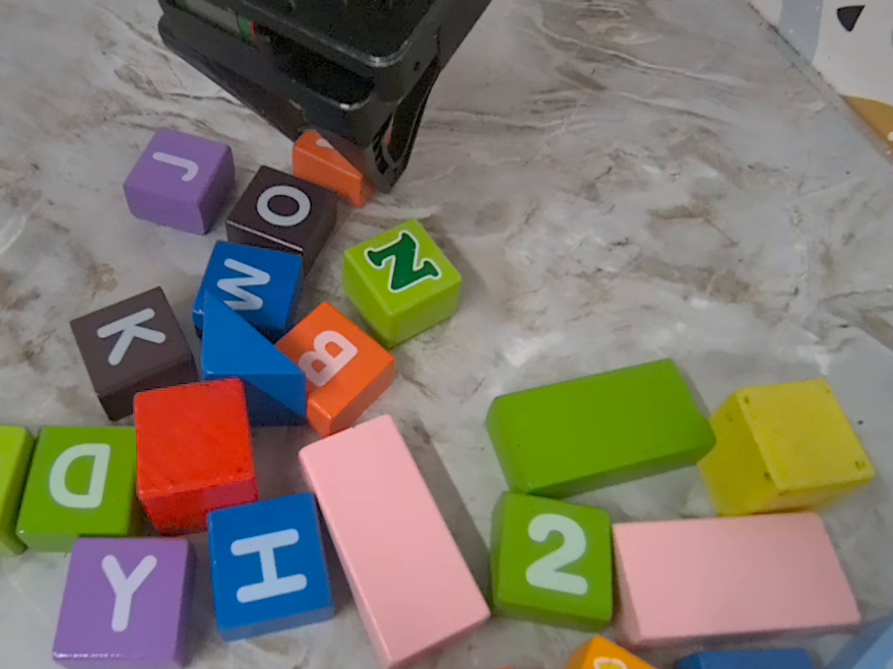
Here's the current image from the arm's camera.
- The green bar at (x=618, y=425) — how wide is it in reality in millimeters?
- approx. 31 millimeters
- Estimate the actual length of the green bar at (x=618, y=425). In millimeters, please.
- approx. 64 millimeters
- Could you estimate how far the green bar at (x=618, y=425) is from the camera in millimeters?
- approx. 201 millimeters
